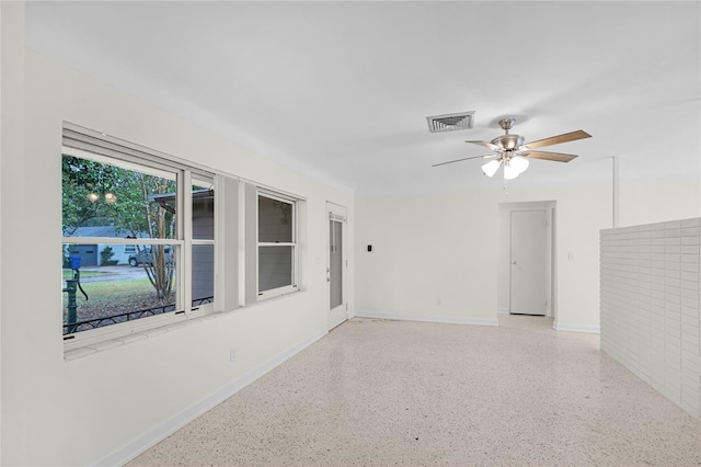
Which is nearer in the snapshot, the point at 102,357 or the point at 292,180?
the point at 102,357

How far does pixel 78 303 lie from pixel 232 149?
1698mm

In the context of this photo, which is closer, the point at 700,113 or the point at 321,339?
the point at 700,113

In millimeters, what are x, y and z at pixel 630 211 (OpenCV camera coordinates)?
(4163, -334, 5309)

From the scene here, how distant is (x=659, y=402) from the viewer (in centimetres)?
307

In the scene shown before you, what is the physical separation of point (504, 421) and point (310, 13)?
2953mm

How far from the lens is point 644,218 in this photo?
5270 mm

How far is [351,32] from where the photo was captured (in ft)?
5.59

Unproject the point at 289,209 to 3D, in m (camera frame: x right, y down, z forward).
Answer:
(-0.77, -0.30, 4.52)

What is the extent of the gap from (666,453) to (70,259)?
12.7ft

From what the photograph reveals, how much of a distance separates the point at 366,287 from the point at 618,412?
416 centimetres

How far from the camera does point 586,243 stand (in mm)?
5496

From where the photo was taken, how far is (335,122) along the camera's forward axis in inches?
115

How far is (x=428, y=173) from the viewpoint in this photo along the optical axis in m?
4.93

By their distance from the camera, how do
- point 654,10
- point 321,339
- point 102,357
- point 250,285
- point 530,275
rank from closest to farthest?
1. point 654,10
2. point 102,357
3. point 250,285
4. point 321,339
5. point 530,275

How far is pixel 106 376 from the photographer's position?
207cm

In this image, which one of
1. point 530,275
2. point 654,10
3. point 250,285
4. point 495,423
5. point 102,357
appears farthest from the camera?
point 530,275

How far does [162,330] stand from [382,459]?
1708mm

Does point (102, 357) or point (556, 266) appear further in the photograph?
point (556, 266)

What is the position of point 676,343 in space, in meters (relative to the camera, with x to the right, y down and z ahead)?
(2.84, 0.96, 3.11)

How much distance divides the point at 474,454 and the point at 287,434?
4.12 ft

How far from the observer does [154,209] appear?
2609 mm

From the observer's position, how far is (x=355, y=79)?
7.14 ft
